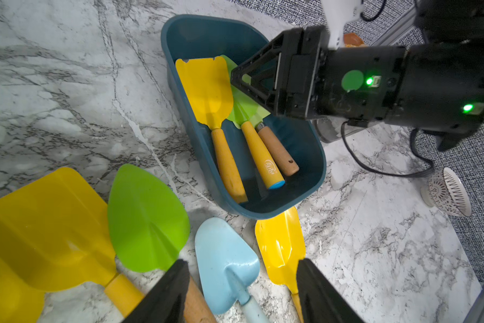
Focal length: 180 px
Which way, left or right, would I slide the gripper in a photo edit to move it away from the wooden handle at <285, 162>?
A: left B: right

A

With y measured upward from the image's bottom edge, is the y of the wooden handle greater than the y of the light blue shovel at <228, 260>?
A: no B: yes

B

Using top-left origin pixel coordinates, which of the wooden handle or the light blue shovel at <228, 260> has the maximum vertical coordinate?
A: the light blue shovel B: the wooden handle

A

